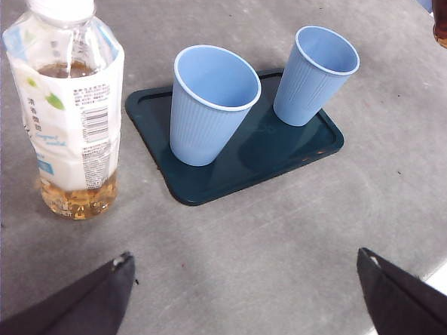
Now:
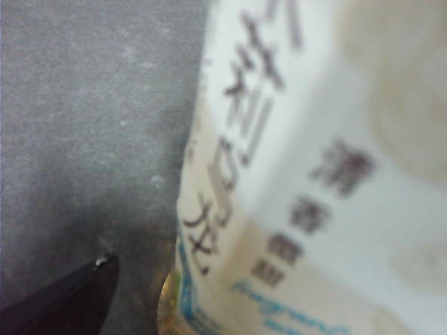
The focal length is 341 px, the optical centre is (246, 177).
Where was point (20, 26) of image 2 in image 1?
out of view
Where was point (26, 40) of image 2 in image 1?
out of view
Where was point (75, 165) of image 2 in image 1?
out of view
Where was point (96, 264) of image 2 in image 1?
on the gripper
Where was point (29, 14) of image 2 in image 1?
out of view
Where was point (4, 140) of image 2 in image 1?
out of view
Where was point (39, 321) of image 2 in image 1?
on the gripper
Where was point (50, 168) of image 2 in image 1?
out of view
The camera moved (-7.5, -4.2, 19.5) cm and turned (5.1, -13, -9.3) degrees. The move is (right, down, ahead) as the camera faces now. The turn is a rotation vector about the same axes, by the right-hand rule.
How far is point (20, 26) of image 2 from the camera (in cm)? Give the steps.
Match in image 1: out of view, so can't triangulate
Depth ~ 23.6 cm
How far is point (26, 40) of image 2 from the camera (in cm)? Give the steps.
Match in image 1: out of view, so can't triangulate
Depth ~ 23.0 cm
